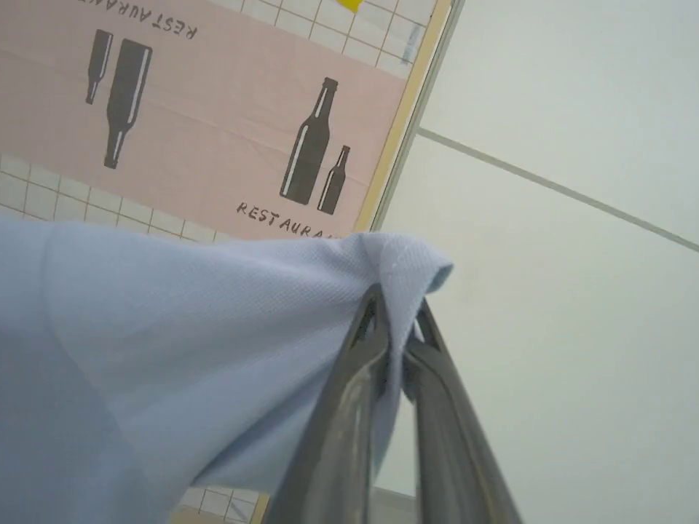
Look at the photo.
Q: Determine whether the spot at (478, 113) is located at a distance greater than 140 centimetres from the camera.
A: no
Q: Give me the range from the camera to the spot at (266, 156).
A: 56.6 centimetres
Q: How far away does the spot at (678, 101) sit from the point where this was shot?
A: 62.6 centimetres
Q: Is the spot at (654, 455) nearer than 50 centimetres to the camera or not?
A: no
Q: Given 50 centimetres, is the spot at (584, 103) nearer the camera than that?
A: no
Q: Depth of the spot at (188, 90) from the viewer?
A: 54.8 centimetres
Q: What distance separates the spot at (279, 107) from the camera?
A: 55.1 centimetres
